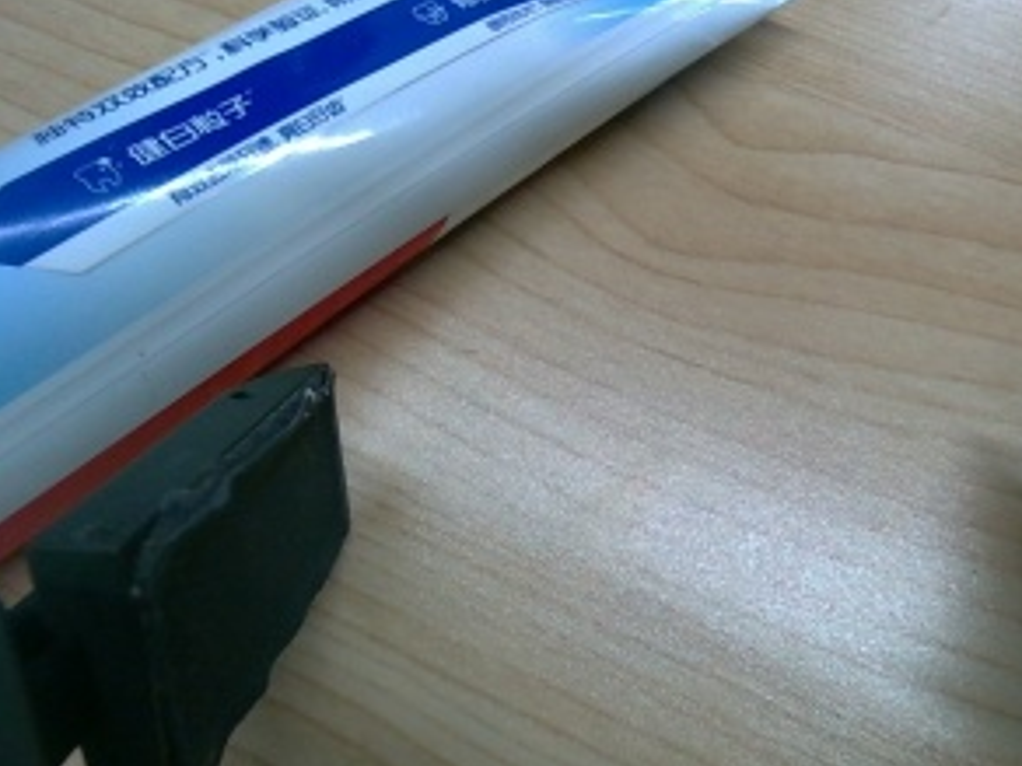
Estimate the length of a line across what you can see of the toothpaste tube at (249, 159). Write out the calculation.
Actual span ≈ 3.8 cm
Opposite edges: (177, 57), (349, 299)
Apparent span = sqrt((349 - 177)^2 + (299 - 57)^2) = 297 px
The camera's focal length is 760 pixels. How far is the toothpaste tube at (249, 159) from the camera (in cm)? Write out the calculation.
Distance from the camera = focal length * actual span / apparent span = 760 * 3.8 / 297 = 9.7 cm
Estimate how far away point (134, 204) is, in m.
0.086
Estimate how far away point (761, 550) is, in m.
0.099
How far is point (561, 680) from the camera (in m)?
0.092
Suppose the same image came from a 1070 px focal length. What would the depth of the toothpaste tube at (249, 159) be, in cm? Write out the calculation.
Distance from the camera = focal length * actual span / apparent span = 1070 * 3.8 / 297 = 13.7 cm
